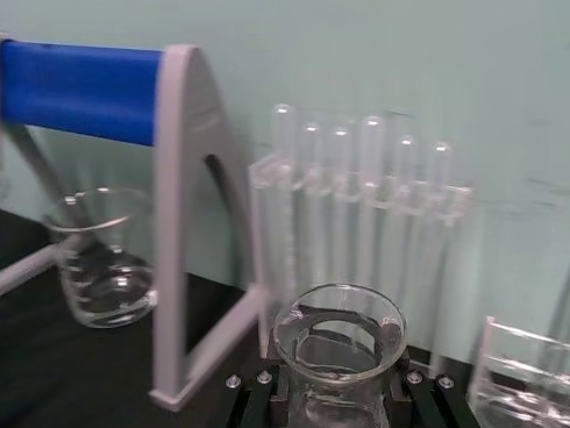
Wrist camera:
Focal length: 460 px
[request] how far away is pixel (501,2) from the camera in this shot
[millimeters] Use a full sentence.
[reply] Pixel (501,2) has a depth from the camera of 276 mm.
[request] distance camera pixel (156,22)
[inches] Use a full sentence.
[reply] From the lens, pixel (156,22) is about 16.9 in away.
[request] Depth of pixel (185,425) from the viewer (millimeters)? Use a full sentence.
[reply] Pixel (185,425) sits 366 mm from the camera.
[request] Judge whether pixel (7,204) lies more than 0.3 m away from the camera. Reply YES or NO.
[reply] YES.
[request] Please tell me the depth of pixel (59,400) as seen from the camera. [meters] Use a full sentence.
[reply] The z-distance from the camera to pixel (59,400) is 0.395 m.
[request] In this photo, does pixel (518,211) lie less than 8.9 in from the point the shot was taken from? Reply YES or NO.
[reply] NO.
